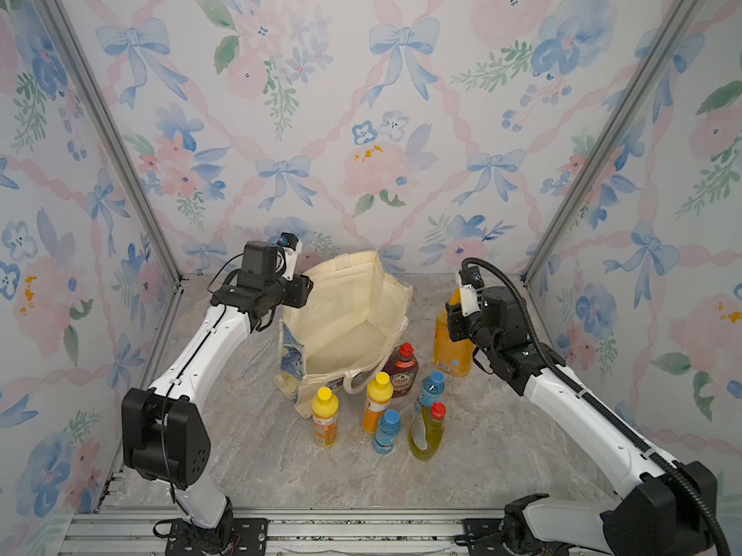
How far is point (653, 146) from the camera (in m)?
0.799
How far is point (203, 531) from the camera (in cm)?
63.9
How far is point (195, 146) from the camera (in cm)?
93.6
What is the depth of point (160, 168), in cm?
97.5
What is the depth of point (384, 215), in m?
1.095
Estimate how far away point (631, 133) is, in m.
0.857
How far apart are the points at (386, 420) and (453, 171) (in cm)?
68.7
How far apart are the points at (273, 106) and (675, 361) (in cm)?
101.4
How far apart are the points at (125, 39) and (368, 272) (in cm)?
71.2
